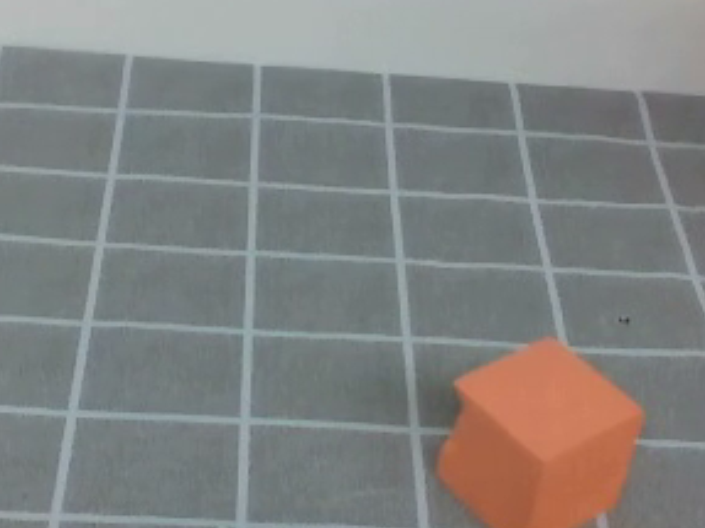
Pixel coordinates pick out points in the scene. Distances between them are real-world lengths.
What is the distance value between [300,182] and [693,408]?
160 mm

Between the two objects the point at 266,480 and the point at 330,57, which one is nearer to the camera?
the point at 266,480

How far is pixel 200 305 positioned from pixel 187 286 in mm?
11

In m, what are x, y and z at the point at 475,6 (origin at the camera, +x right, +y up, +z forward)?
(0.047, 0.098, 0.575)

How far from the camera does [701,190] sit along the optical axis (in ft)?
1.792

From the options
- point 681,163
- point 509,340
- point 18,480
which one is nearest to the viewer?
point 18,480

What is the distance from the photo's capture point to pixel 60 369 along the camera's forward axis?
43.5cm

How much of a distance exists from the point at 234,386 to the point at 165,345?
0.028 metres

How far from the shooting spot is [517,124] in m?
0.571

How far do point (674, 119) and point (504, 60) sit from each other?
0.069 meters

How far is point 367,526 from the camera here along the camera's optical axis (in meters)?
0.397

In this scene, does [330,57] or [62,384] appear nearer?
[62,384]

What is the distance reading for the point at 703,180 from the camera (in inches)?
21.74

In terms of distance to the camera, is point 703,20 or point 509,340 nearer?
point 509,340

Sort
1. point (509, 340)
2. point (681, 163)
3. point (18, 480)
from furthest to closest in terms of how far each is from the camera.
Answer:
1. point (681, 163)
2. point (509, 340)
3. point (18, 480)

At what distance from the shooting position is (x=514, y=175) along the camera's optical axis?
543mm

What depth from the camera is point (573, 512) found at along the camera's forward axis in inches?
15.64

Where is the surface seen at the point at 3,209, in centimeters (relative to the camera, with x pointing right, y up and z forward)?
(-11.7, 1.8, 49.6)

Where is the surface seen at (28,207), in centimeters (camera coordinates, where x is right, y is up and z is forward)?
(-10.9, 1.9, 49.8)

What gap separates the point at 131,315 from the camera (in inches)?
18.05

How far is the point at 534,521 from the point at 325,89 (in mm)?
240

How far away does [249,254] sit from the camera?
0.490 metres

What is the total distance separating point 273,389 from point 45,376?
67 mm
